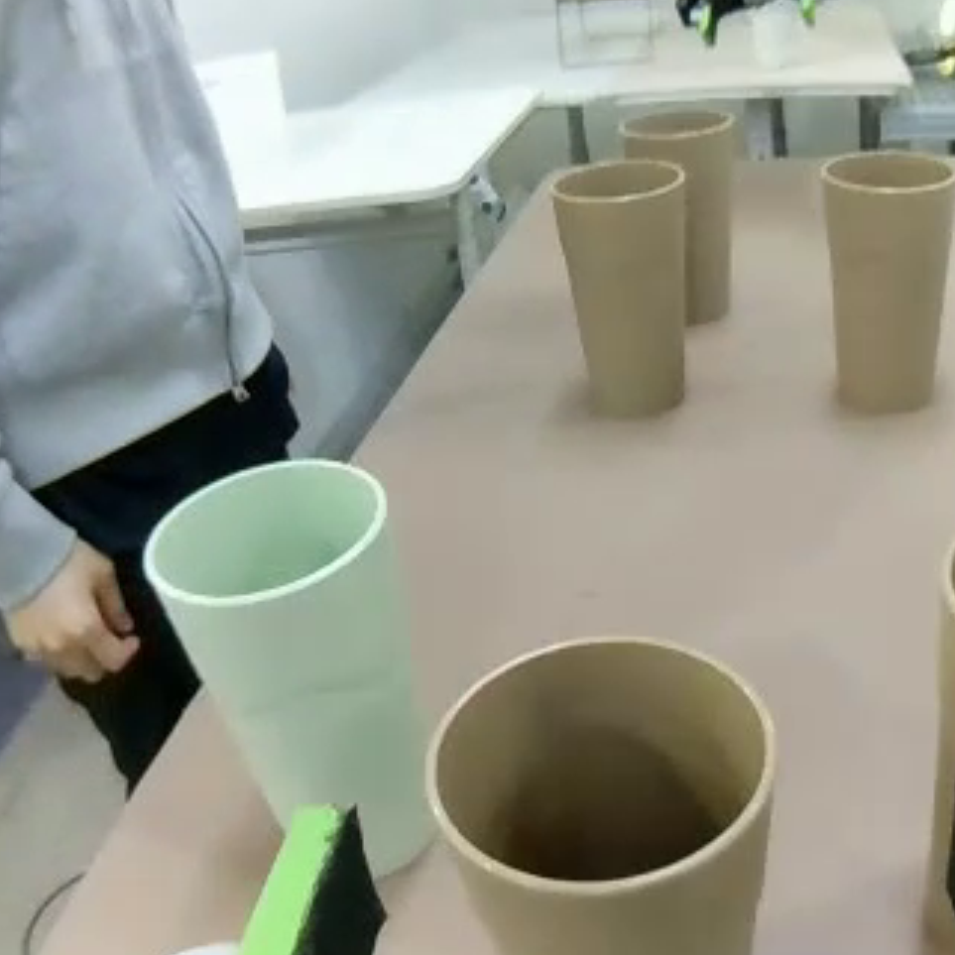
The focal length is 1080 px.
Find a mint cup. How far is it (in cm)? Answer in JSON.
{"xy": [346, 724], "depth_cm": 38.0}
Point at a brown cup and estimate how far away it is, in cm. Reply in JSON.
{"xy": [602, 775], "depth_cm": 30.7}
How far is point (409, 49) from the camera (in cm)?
327.3
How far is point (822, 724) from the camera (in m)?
0.47
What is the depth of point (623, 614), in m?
0.56
